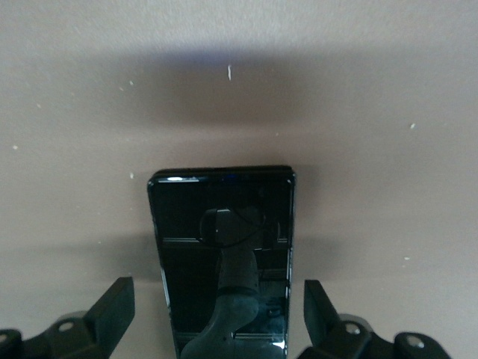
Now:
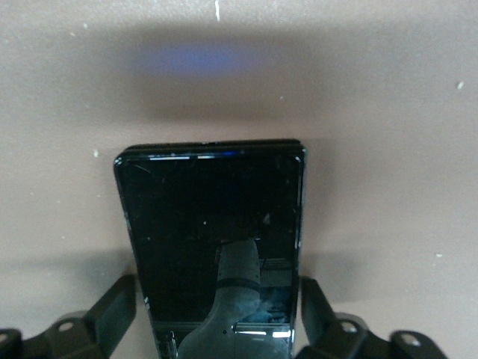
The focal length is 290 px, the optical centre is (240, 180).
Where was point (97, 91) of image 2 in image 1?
[136, 129]
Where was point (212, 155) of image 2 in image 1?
[223, 179]
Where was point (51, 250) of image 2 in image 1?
[89, 253]
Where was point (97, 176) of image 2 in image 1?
[131, 193]
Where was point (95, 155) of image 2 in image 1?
[131, 177]
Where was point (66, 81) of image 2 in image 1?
[112, 121]
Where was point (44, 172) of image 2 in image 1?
[89, 189]
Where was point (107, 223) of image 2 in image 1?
[136, 230]
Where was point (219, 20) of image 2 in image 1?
[230, 79]
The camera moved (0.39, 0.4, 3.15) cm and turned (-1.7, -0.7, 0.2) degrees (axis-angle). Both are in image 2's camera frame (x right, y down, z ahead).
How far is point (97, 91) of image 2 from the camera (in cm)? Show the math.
In image 1: (136, 129)
Lens distortion: small
With the camera's turn undone = (136, 129) rotated by (1.7, 0.7, -0.2) degrees = (139, 121)
Shift in x = 139 - 97 = 42 px
Pixels from centre = 139 - 240 = -101 px
Depth = (focal length * move right - pixels from centre * move ahead) / shift = (290 * 0.39 - (-101) * 3.15) / 42 = (113.1 - (-318.15)) / 42 = 431.25 / 42 = 10.3 cm
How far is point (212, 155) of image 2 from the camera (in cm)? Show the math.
In image 1: (223, 179)
Lens distortion: small
With the camera's turn undone = (223, 179) rotated by (1.7, 0.7, -0.2) degrees = (227, 170)
Shift in x = 227 - 212 = 15 px
Pixels from centre = 227 - 240 = -13 px
Depth = (focal length * move right - pixels from centre * move ahead) / shift = (290 * 0.39 - (-13) * 3.15) / 15 = (113.1 - (-40.95)) / 15 = 154.05 / 15 = 10.3 cm
